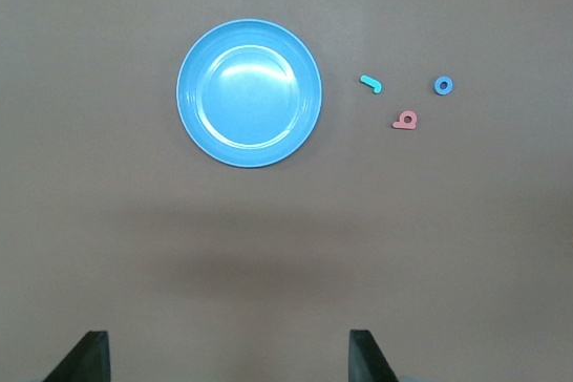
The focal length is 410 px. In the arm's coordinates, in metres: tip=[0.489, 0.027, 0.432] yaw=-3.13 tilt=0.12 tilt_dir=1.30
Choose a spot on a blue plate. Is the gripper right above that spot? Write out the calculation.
Blue plate: at (250, 94)
Going straight down, the gripper lands at: (258, 167)
Offset right in the picture ≈ -0.011 m
Offset up in the picture ≈ 0.101 m
Picture right, in the arm's axes = (cos(yaw), sin(yaw)) = (cos(-3.13), sin(-3.13)) = (-1.000, -0.012)
Picture up, in the arm's axes = (-sin(yaw), cos(yaw)) = (0.012, -1.000)
Move = offset right * picture right + offset up * picture up = -0.011 * (-1.000, -0.012) + 0.101 * (0.012, -1.000) = (0.012, -0.101) m
New position = tip + move = (0.489, 0.027) + (0.012, -0.101) = (0.501, -0.074) m
Distance to move = sqrt(0.012^2 + (-0.101)^2) = 0.102 m
Lined up (within 0.02 m)? 0.102 >= 0.02, so no
